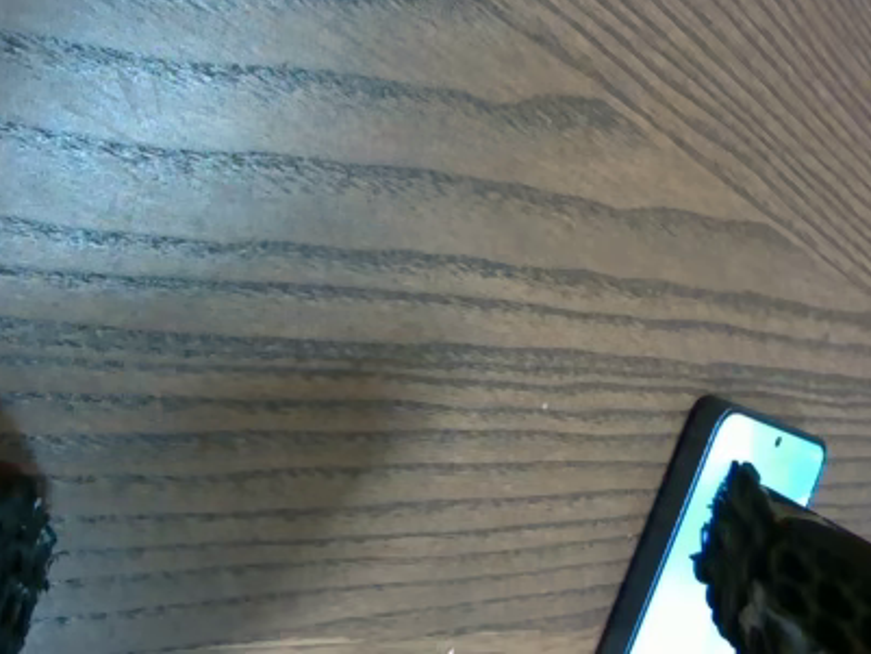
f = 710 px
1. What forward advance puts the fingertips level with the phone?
Around 5.8 centimetres to go.
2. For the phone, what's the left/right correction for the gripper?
Best guess: 7.6 centimetres to the right.
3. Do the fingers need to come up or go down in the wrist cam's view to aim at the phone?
Needs to go down.
